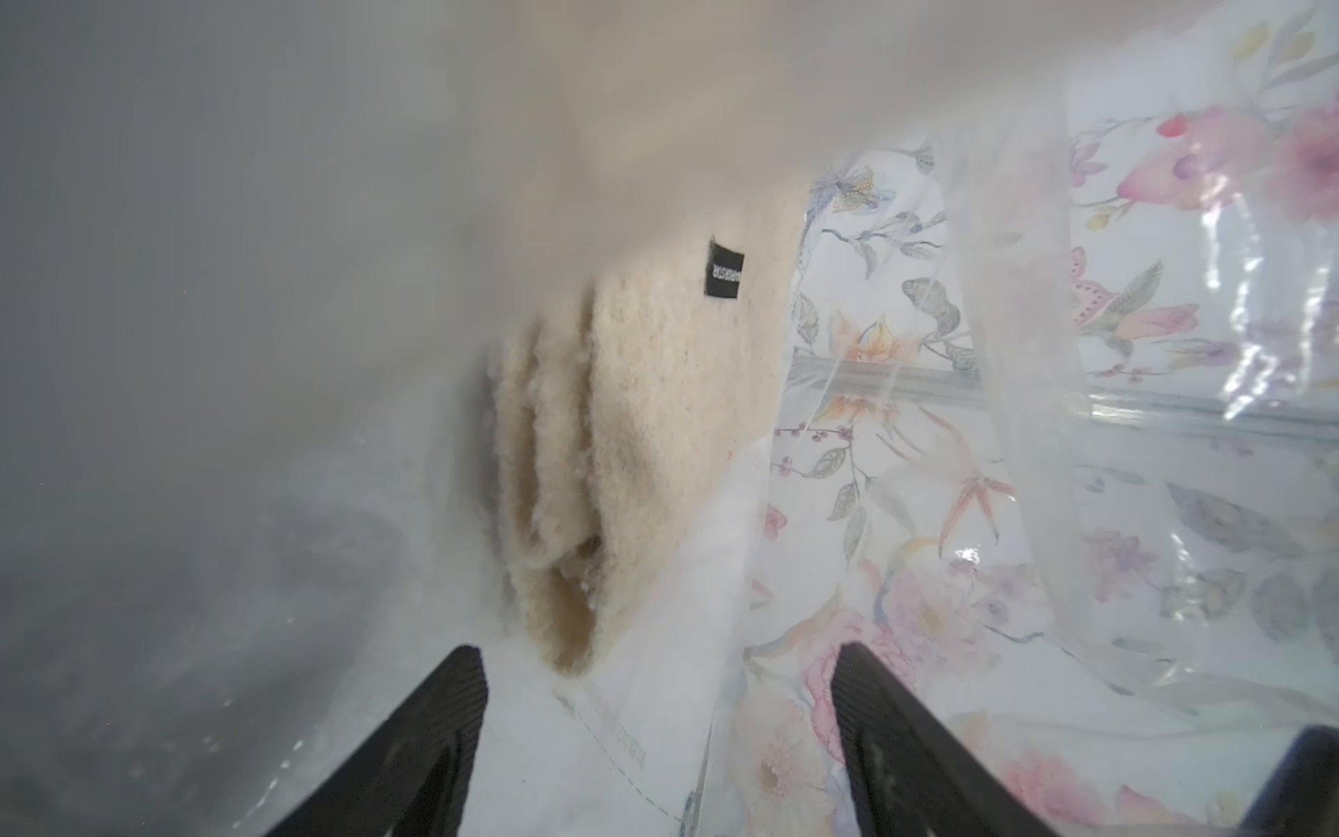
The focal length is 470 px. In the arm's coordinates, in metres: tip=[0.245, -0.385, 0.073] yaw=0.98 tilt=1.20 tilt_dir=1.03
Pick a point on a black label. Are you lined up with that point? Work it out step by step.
Black label: at (727, 263)
Spot straight below the gripper: (435, 590)
Error right in the picture ≈ 0.139 m
Error up in the picture ≈ 0.056 m
Picture right, in the arm's axes = (cos(yaw), sin(yaw)) = (cos(0.98), sin(0.98)) = (0.557, 0.830)
Picture up, in the arm's axes = (-sin(yaw), cos(yaw)) = (-0.830, 0.557)
Move = error right × picture right + error up × picture up = 0.139 × (0.557, 0.830) + 0.056 × (-0.830, 0.557) = (0.031, 0.147) m
Target = tip + move = (0.245, -0.385) + (0.031, 0.147) = (0.276, -0.238) m
Length of the move = √(0.031² + 0.147²) = 0.150 m
Lined up (within 0.02 m)? 0.150 ≥ 0.02, so no
